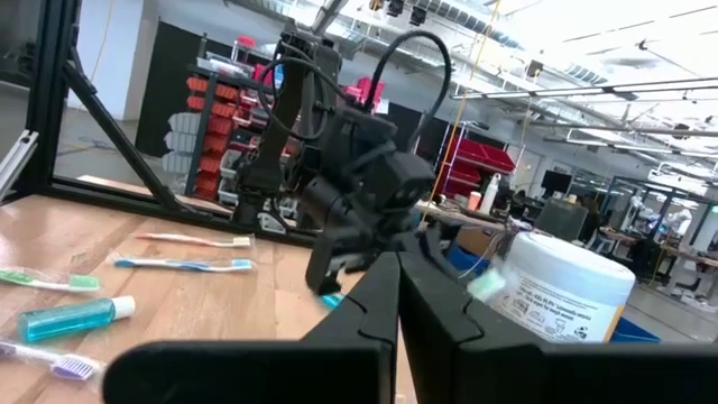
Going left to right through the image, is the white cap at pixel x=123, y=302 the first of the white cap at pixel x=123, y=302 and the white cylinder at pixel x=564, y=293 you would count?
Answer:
Yes.
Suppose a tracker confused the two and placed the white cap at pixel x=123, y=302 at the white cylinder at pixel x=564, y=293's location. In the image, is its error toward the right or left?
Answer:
Right.
